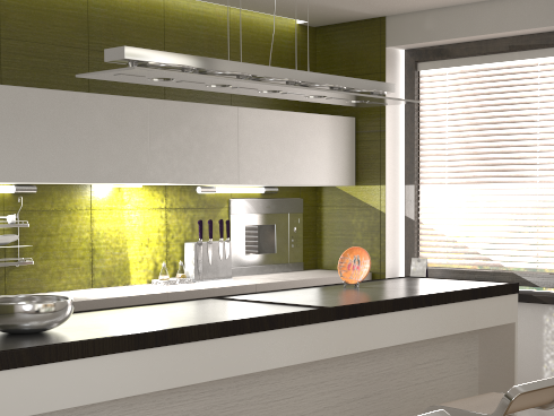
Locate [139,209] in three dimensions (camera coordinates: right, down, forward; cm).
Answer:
(-75, 1, 549)

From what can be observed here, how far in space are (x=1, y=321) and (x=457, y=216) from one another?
11.9ft

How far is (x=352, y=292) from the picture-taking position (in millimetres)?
4506

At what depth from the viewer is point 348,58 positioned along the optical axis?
21.1 feet

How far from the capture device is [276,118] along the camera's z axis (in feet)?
19.1

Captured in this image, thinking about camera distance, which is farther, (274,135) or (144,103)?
(274,135)

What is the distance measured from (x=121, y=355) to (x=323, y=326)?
984 millimetres

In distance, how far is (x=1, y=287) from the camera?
4848 millimetres

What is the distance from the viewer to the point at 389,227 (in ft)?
20.6

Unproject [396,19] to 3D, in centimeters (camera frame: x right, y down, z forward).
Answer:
(73, -115, 617)

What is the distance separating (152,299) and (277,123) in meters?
1.42

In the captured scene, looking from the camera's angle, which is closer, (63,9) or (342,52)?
(63,9)

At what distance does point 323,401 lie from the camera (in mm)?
4137

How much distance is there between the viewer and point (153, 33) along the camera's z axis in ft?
18.3

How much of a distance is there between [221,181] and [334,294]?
132cm

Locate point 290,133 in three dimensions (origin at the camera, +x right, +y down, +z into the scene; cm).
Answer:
(8, -43, 591)

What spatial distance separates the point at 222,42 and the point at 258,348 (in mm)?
2842

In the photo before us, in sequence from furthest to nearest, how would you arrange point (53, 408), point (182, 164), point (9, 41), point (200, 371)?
point (182, 164) > point (9, 41) > point (200, 371) > point (53, 408)

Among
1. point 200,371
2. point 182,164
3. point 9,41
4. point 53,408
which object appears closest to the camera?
point 53,408

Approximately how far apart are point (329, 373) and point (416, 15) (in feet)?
8.95

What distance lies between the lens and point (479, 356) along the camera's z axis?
5048 mm

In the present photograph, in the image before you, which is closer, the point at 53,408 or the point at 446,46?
the point at 53,408

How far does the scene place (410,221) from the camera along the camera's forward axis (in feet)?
20.7
